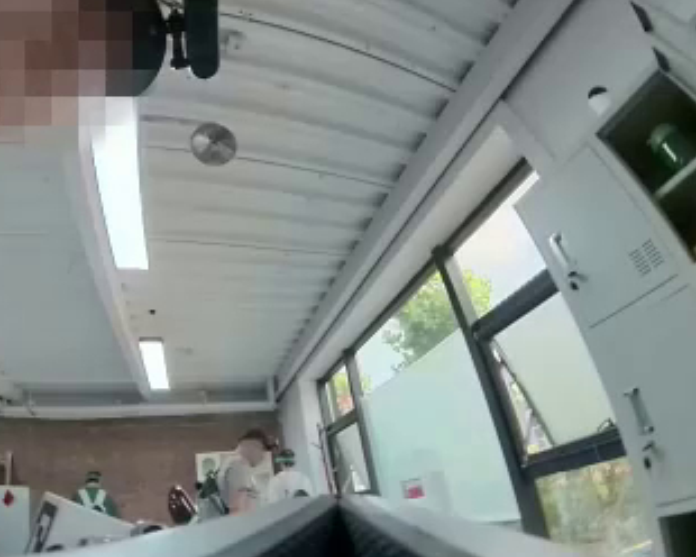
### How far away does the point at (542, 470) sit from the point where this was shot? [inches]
About 57.6 inches from the camera.

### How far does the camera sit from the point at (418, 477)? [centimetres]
Close to 152.1 centimetres.

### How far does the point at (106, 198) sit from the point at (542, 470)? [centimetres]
The distance is about 257.4 centimetres.

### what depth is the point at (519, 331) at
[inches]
It's roughly 72.9 inches from the lens.

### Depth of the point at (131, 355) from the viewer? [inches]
Depth: 117.7 inches.

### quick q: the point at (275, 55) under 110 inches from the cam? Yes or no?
Yes.

